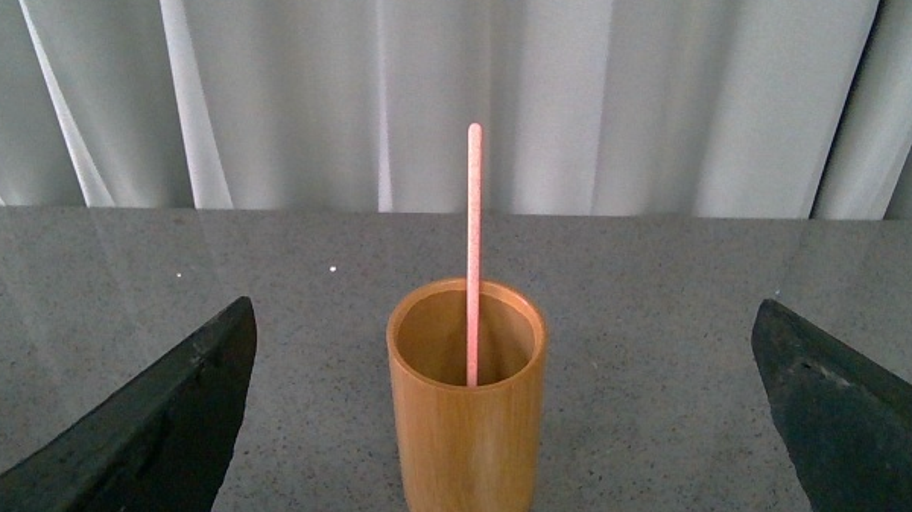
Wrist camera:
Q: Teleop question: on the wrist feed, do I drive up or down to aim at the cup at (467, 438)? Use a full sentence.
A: For pointing at the cup at (467, 438), the required shift in the wrist image is down.
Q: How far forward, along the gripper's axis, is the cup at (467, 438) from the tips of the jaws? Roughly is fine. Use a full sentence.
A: Along the tool axis, the cup at (467, 438) sits beyond the tool tip by 117mm.
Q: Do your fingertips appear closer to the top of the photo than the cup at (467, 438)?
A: Yes.
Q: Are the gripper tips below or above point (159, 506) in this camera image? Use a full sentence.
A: In the camera image, the gripper tips are above point (159, 506).
